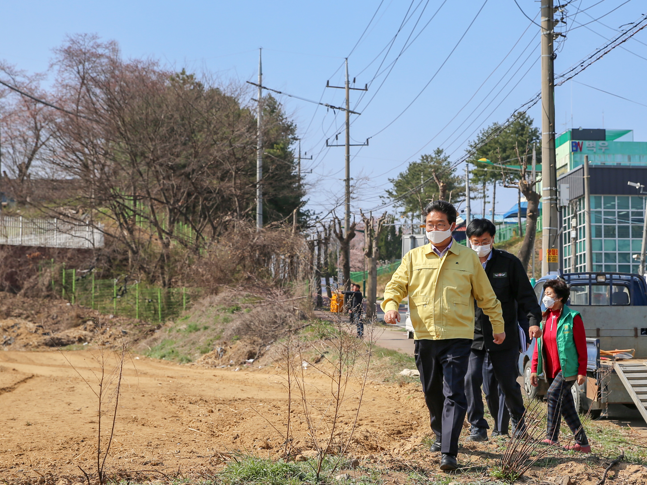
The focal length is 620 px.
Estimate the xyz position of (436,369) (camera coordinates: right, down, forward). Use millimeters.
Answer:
(834, 939, 4586)

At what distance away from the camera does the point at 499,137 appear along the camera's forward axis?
191ft

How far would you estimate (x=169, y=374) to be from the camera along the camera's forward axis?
14.0 meters

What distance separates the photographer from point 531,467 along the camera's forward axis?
14.8ft

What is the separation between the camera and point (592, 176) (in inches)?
1597

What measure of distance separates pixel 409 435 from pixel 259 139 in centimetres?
2058

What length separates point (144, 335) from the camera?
805 inches

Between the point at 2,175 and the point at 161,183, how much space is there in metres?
15.6

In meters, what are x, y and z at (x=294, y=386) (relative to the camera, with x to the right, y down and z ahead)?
(-0.47, 2.34, 10.12)

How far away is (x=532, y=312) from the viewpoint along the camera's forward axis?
5.26 m

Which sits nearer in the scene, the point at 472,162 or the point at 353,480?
the point at 353,480

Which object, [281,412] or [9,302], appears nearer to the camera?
[281,412]

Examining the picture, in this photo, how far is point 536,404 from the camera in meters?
5.98

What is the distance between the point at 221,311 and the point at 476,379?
45.0 ft

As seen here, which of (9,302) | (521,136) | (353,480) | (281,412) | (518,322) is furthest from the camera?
(521,136)

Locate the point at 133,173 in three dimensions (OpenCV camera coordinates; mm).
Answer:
(-7483, -2735, 24554)

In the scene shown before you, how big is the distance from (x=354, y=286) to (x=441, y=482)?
45.5 feet

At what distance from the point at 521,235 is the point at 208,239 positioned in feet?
146

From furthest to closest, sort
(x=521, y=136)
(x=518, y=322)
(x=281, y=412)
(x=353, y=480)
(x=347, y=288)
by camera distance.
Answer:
(x=521, y=136) → (x=347, y=288) → (x=281, y=412) → (x=518, y=322) → (x=353, y=480)

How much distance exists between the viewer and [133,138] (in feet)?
79.6

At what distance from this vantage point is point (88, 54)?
26.1 meters

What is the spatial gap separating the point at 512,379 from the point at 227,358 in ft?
37.3
